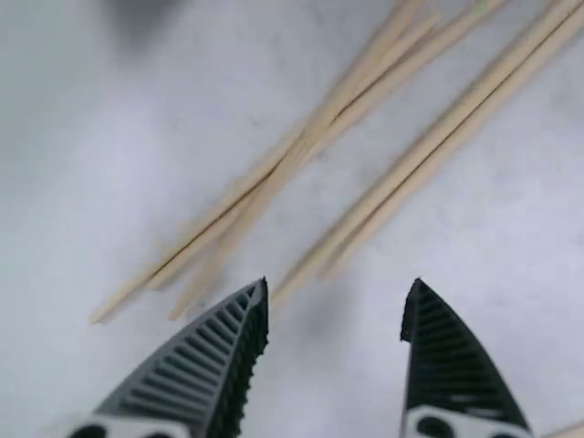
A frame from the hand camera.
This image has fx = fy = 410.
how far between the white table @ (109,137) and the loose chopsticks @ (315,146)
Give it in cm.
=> 8.7cm
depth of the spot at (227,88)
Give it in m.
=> 0.155m
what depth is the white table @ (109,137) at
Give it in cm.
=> 17.2cm
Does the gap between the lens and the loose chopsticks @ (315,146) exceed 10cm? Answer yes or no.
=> yes
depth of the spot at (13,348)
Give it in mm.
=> 228mm
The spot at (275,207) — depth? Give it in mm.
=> 166mm
